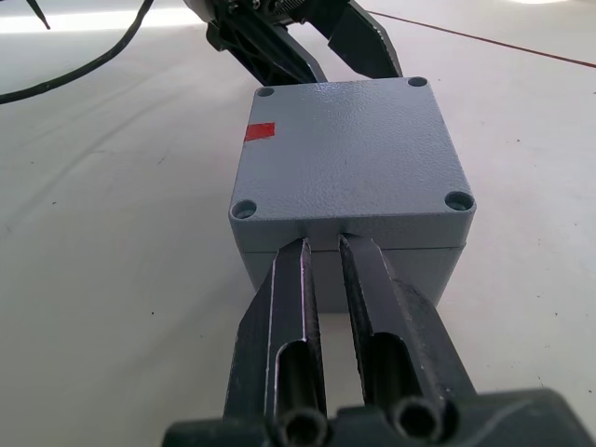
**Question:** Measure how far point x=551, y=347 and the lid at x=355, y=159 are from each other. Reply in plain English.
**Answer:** Best guess: 4.0 in.

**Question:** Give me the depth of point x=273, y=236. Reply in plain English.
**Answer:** 4.1 in, roughly.

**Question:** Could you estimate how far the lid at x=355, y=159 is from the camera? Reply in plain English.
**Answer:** 4.5 in or so.

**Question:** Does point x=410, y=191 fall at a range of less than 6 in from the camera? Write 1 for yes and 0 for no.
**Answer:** 1

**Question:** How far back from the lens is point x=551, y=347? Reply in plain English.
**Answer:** Around 5.2 in.

